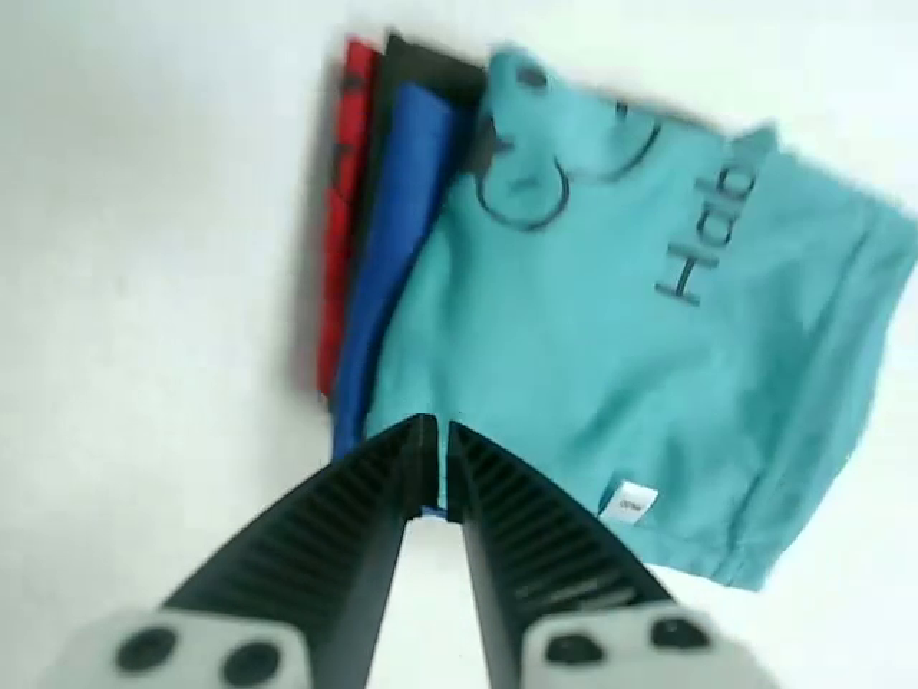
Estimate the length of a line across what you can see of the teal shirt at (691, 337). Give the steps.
True size ~ 16.8 cm
Opposite edges: (429, 238), (870, 406)
Size in pixels = sqrt((870 - 429)**2 + (406 - 238)**2) = 472 px
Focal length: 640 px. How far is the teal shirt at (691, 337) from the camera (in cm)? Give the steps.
Distance from the camera = focal length * true size / size in pixels = 640 * 16.8 / 472 = 22.8 cm
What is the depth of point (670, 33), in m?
0.28
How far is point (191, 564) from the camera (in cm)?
25.7
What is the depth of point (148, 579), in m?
0.25
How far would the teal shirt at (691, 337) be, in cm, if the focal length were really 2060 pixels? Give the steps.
Distance from the camera = focal length * true size / size in pixels = 2060 * 16.8 / 472 = 73.3 cm
